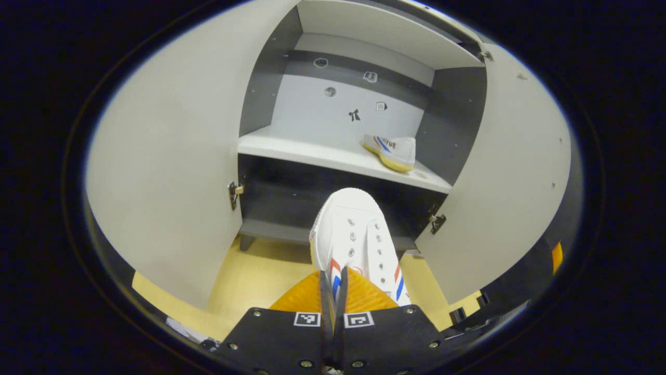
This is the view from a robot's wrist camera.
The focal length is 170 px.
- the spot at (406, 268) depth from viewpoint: 19 inches
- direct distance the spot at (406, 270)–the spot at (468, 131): 20 inches
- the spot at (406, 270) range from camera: 18 inches
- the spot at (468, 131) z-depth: 11 inches
